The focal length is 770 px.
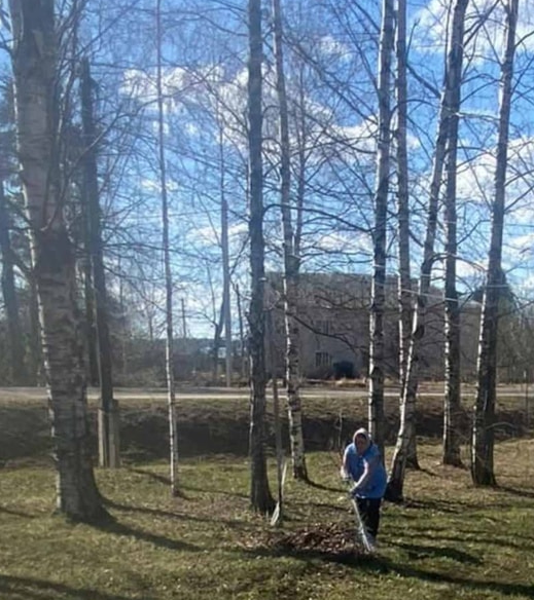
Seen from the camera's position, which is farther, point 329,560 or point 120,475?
point 120,475

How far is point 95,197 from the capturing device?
47.0 ft

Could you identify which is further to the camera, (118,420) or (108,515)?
(118,420)

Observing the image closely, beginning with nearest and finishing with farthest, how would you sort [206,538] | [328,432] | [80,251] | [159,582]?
[159,582] < [206,538] < [80,251] < [328,432]

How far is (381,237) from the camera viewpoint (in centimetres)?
1047

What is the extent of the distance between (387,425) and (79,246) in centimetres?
1121

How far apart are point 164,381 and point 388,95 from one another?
2717cm

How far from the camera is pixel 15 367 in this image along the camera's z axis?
1191 inches

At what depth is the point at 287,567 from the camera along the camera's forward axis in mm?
7236

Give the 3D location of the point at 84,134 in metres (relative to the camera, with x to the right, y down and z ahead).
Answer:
(-2.93, -2.64, 12.71)

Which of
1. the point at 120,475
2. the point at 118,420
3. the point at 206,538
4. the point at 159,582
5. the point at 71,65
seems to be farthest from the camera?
the point at 118,420

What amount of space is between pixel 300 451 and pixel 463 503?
399 cm

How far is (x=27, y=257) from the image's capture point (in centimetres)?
2433

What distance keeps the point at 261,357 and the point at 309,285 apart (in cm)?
203

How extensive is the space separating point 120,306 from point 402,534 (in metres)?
15.0

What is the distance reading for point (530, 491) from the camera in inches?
510

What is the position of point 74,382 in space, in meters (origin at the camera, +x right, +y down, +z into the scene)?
(-2.29, 1.00, 9.10)

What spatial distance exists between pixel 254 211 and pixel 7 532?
485 cm

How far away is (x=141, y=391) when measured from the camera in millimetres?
27787

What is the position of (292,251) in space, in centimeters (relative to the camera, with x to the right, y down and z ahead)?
(36, -66, 1069)

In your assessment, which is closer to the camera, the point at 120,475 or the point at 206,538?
the point at 206,538

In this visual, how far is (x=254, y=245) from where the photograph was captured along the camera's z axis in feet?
31.2

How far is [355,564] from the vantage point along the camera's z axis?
7.40 meters
